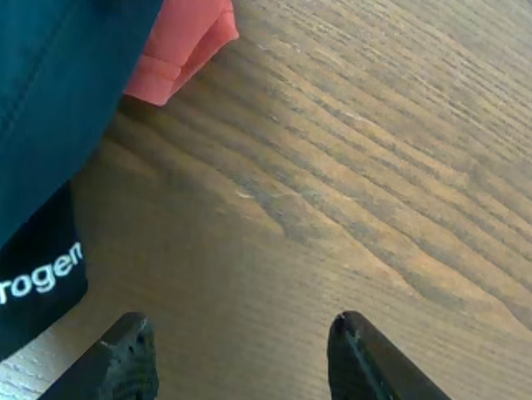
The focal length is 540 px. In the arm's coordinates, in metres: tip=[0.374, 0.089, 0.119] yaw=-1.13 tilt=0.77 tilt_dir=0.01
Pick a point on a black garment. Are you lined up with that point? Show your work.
Black garment: at (25, 291)
Spot straight below the gripper: (119, 305)
Offset right in the image ≈ -0.036 m
Offset up in the image ≈ 0.006 m
Image right, in the arm's axes = (cos(yaw), sin(yaw)) = (cos(-1.13), sin(-1.13)) = (0.427, -0.904)
Image up, in the arm's axes = (-sin(yaw), cos(yaw)) = (0.904, 0.427)
Move = offset right · image right + offset up · image up = -0.036 · (0.427, -0.904) + 0.006 · (0.904, 0.427) = (-0.010, 0.035) m
New position = tip + move = (0.374, 0.089) + (-0.010, 0.035) = (0.364, 0.124) m
Distance to move = √((-0.010)² + 0.035²) = 0.036 m
Lined up (within 0.02 m)? 0.036 ≥ 0.02, so no
